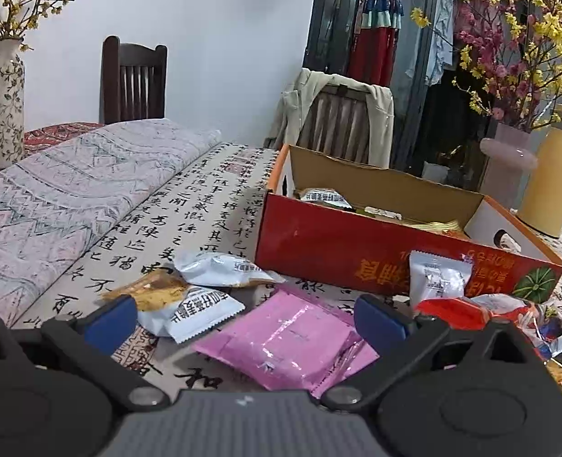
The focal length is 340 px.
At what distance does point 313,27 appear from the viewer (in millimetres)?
1813

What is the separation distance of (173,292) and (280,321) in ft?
0.240

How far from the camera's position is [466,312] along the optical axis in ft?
0.618

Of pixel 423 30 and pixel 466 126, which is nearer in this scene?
pixel 423 30

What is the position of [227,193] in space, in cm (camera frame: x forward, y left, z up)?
(44.7, 7.1, 4.6)

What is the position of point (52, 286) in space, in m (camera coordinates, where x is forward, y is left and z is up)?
(0.205, 0.165, -0.045)

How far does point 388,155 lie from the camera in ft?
4.771

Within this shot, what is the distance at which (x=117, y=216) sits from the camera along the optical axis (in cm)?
30.0

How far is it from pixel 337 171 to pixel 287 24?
169.3 cm

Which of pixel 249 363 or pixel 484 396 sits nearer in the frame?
pixel 484 396

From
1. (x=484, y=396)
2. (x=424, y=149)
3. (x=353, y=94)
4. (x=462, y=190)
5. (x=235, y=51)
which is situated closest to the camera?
(x=484, y=396)

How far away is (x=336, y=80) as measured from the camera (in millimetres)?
1371

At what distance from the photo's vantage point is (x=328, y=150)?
147.6 centimetres

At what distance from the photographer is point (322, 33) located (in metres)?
1.846

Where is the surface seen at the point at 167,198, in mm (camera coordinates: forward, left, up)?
(394, 137, 36)

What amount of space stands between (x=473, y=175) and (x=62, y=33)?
386.3cm

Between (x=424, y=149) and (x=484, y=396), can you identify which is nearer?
(x=484, y=396)

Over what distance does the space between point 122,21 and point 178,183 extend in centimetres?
71.9

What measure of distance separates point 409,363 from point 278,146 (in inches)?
57.29

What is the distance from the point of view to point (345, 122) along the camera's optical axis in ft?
4.720

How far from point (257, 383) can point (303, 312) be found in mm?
56

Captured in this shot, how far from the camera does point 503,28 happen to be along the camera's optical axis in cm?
50.7

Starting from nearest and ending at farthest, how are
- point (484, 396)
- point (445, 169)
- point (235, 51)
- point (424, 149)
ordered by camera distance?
1. point (484, 396)
2. point (235, 51)
3. point (424, 149)
4. point (445, 169)
